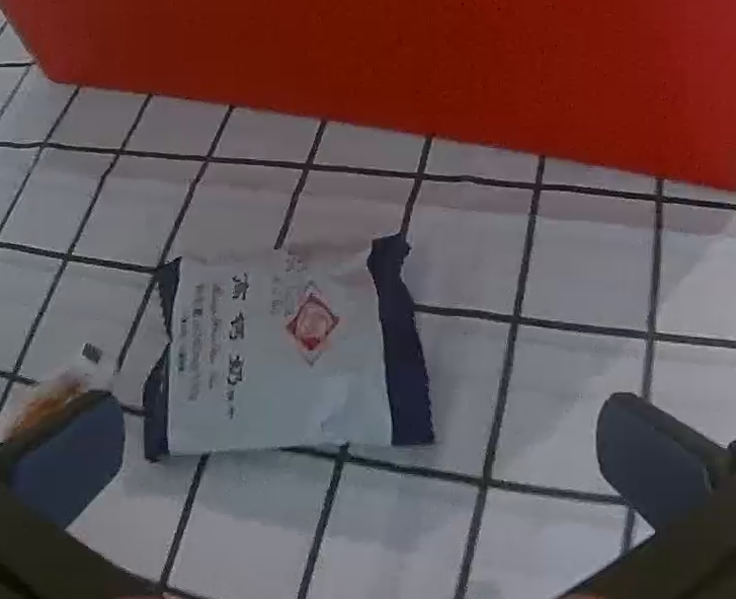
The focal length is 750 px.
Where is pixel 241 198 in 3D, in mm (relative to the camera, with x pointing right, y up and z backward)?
(-43, 34, -249)

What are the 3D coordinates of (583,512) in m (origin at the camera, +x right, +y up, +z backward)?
(0.054, -0.055, -0.181)

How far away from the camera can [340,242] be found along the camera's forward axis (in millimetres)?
233

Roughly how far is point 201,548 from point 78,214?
0.133 meters

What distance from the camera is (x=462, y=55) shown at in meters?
0.202

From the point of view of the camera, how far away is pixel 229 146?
263mm

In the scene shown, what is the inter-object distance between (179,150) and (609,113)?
0.152 m

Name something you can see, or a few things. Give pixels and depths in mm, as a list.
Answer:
- red cardboard box [409,0]: 188 mm
- pale blue snack packet [277,353]: 201 mm

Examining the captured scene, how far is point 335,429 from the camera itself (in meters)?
0.192

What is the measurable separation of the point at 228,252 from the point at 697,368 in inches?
5.78

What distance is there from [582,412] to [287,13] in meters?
0.141

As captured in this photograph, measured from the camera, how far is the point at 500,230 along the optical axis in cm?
22.5

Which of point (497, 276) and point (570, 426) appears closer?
point (570, 426)

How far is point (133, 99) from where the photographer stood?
0.284 meters

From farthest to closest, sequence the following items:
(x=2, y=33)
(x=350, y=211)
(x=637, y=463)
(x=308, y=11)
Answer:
(x=2, y=33), (x=350, y=211), (x=308, y=11), (x=637, y=463)

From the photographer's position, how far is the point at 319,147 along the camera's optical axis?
0.254 m

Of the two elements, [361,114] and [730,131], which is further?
[361,114]

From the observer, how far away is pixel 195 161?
10.31 inches
